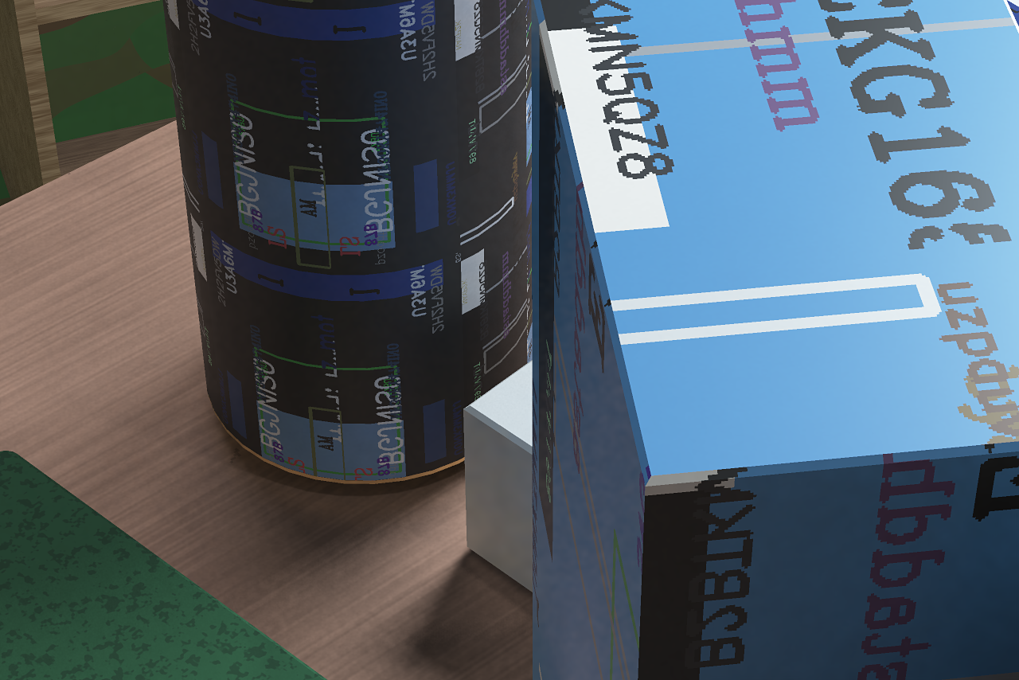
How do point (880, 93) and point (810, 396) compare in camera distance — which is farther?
point (880, 93)

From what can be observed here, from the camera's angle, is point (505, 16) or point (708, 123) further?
point (505, 16)

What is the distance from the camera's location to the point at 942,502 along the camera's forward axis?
1.001 ft

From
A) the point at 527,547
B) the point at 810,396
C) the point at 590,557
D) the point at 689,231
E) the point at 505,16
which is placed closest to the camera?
the point at 810,396

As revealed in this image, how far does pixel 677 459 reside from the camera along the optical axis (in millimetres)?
299

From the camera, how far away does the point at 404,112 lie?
45.6 cm

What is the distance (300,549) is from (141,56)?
1652mm

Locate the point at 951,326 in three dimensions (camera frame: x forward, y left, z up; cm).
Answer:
(31.6, -5.2, 0.2)

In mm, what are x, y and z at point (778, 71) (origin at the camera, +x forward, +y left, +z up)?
(354, -36, 36)

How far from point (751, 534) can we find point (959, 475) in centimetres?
2.4

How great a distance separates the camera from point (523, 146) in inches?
19.17

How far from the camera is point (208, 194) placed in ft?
1.582

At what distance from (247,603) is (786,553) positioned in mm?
207

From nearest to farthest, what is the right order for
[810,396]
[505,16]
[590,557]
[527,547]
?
[810,396], [590,557], [505,16], [527,547]

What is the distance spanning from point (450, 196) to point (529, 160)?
1.07 inches

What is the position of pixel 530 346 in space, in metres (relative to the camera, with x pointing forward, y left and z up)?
(0.527, -0.004, -0.001)

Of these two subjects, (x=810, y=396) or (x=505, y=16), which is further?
(x=505, y=16)

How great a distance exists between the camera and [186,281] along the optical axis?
56.5 cm

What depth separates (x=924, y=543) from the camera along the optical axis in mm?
310

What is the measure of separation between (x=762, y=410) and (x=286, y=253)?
18.7 centimetres

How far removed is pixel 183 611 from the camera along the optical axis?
45.9cm

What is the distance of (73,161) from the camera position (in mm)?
1999

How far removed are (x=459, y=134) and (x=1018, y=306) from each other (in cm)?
16.6
